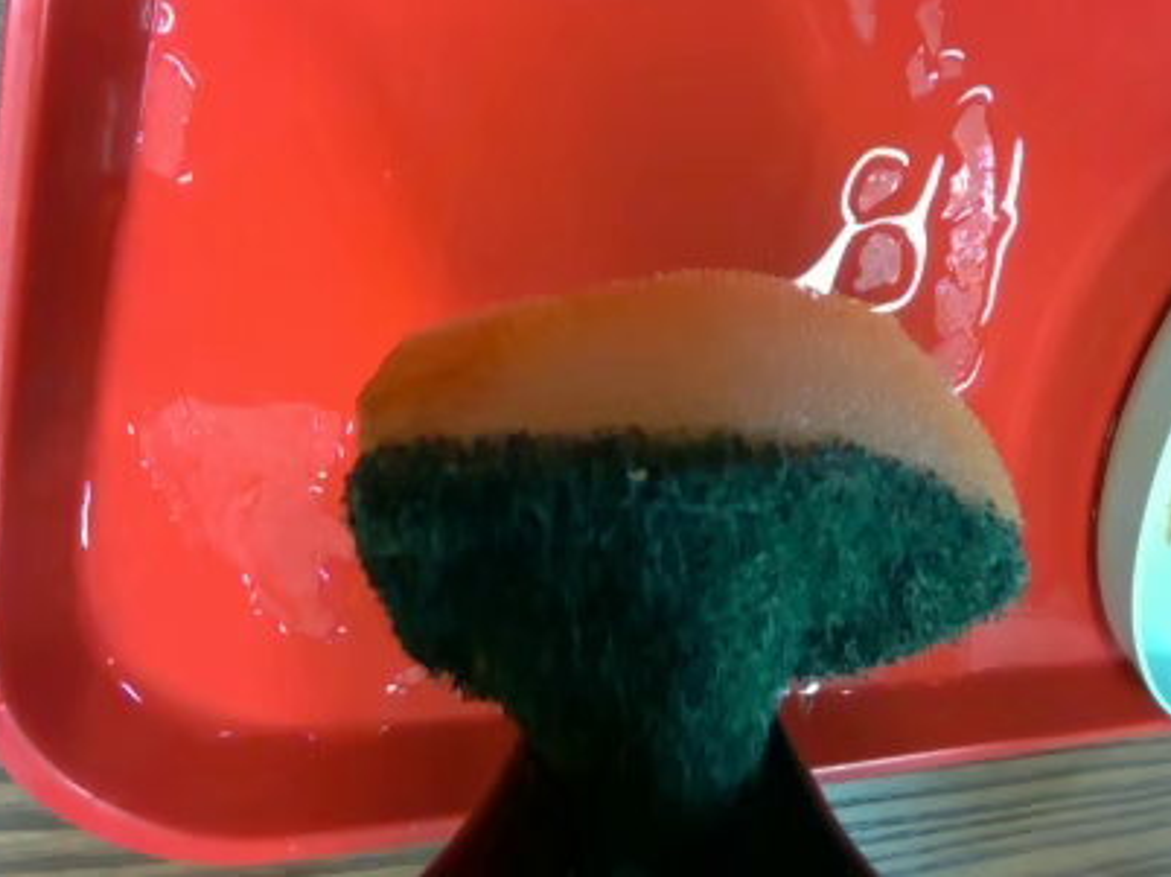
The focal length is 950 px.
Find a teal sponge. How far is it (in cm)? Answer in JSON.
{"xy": [621, 575], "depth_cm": 6.4}
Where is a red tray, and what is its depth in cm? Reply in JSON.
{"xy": [441, 71], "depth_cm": 13.9}
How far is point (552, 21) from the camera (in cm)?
14.3
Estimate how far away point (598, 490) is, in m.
0.063
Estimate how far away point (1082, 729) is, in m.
0.256
